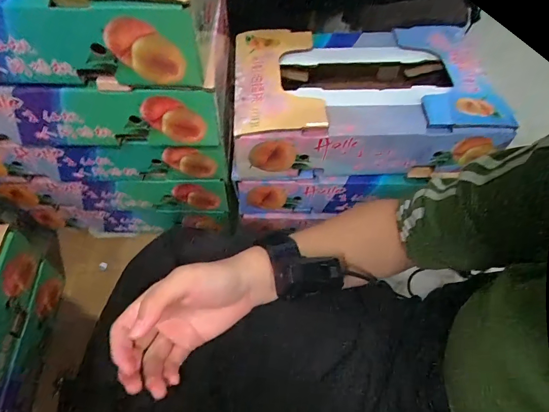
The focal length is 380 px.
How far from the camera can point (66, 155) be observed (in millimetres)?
540

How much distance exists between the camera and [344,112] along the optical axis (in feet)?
1.84

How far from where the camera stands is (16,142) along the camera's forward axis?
504mm

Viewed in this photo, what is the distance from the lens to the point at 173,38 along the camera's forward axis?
1.224ft

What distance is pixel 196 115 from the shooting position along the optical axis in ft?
1.53

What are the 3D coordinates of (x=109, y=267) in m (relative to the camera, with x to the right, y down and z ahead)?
(-0.312, 0.116, 0.720)

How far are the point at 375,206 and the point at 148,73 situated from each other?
29.8 centimetres

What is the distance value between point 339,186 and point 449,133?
178mm

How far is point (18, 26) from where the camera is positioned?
0.36 m

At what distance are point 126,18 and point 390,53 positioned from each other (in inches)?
17.98

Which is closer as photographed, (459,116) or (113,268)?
(459,116)

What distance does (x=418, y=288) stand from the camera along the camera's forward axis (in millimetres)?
673

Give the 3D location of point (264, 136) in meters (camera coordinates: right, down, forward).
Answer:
(-0.015, -0.098, 0.532)

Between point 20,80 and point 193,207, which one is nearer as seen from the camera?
point 20,80

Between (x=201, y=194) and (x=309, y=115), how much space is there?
22.3cm

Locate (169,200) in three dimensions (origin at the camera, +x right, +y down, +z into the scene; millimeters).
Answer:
(-181, -10, 652)

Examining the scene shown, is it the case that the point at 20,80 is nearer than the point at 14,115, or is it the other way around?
the point at 20,80

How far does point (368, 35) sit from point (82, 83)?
18.84 inches

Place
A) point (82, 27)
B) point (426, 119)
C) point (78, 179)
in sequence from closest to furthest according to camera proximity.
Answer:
point (82, 27) < point (426, 119) < point (78, 179)

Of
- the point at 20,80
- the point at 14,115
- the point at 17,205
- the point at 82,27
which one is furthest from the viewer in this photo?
the point at 17,205

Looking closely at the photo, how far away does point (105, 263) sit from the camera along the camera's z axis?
2.363 ft

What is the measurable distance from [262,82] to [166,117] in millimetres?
187

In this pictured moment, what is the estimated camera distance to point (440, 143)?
553 mm
